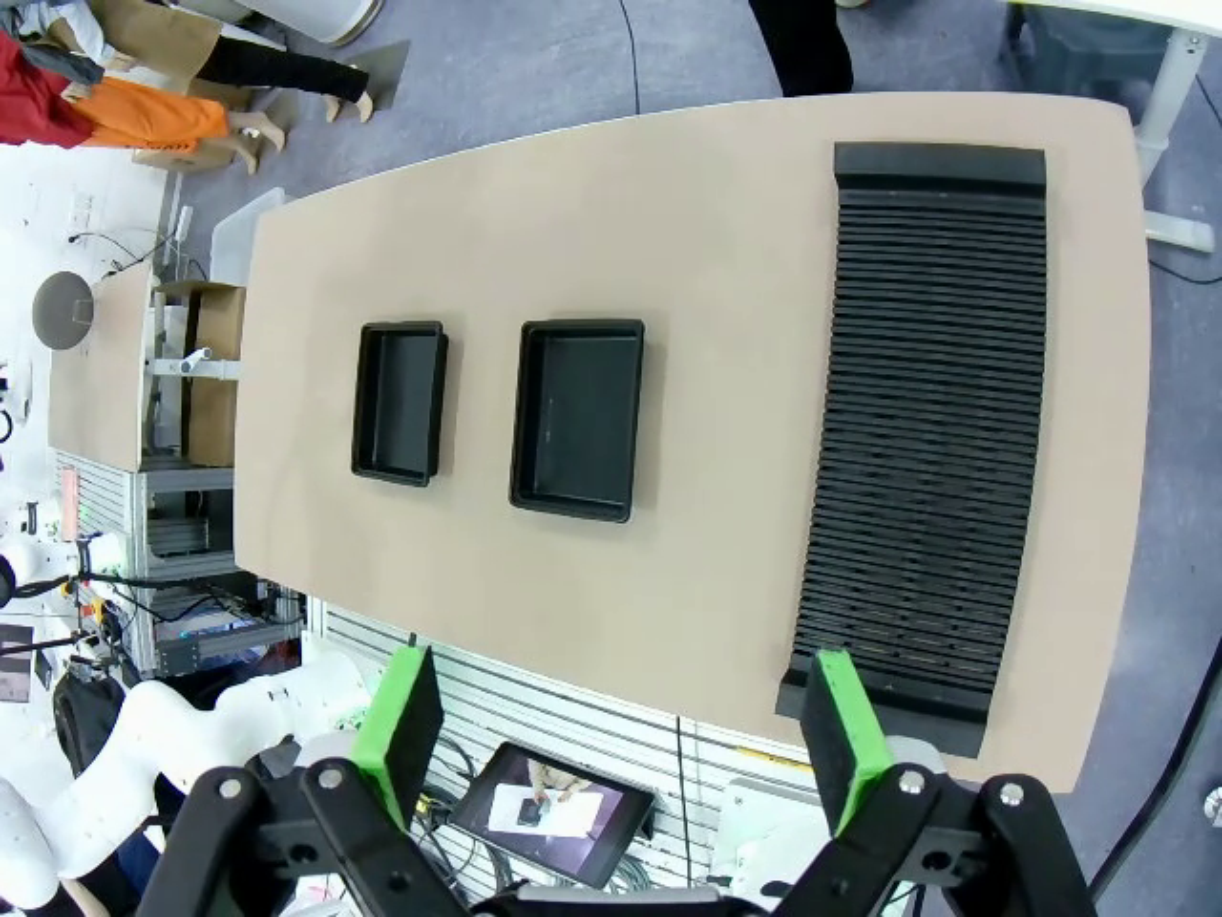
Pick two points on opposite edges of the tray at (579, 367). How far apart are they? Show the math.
Actual size ≈ 18.9 cm
Edge pixels: (569, 514), (583, 322)
Size in the image = √((583 - 569)² + (514 - 322)²) = 193 px
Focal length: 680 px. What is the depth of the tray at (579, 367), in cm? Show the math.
Distance from the camera = focal length × actual size / size in the image = 680 × 18.9 / 193 = 66.6 cm
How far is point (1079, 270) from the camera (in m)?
0.441
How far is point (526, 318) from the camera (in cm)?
71.5
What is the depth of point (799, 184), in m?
0.561
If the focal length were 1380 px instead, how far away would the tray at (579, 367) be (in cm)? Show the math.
Distance from the camera = focal length × actual size / size in the image = 1380 × 18.9 / 193 = 135.1 cm
